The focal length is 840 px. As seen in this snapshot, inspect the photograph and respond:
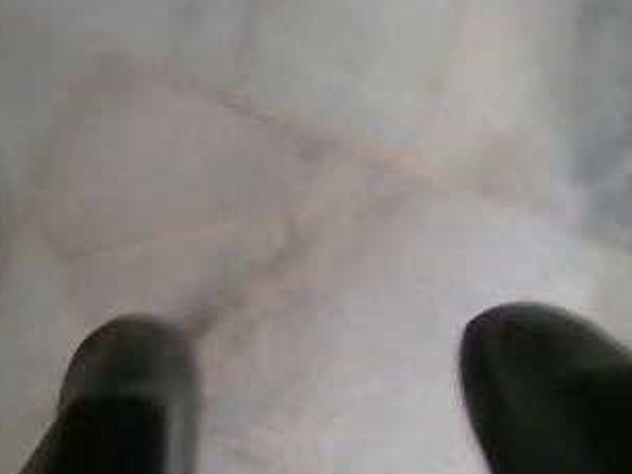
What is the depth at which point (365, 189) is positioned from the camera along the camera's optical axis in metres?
0.640

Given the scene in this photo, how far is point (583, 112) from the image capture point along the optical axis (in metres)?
0.662

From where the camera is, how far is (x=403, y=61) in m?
0.654

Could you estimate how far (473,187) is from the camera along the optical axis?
25.49 inches

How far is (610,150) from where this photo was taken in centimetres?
66.1

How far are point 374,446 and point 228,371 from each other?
0.394 ft

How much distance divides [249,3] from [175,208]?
0.547ft

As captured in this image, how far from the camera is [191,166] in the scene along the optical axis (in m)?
0.631

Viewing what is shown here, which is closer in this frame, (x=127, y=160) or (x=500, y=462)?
(x=500, y=462)

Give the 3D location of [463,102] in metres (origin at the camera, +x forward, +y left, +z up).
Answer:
(0.654, -0.109, 0.100)

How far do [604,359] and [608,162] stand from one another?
1.992 ft

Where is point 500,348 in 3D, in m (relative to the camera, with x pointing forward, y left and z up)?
(0.095, -0.020, -0.012)

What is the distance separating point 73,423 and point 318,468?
563mm

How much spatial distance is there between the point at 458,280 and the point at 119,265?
0.831ft

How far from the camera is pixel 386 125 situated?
25.47 inches

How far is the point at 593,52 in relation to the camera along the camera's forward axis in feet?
2.193

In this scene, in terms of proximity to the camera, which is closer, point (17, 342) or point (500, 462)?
point (500, 462)

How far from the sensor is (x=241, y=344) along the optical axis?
618 mm

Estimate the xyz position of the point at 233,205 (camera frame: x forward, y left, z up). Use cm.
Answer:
(63.0, 6.2, 2.3)

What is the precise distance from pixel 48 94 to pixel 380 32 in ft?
0.840
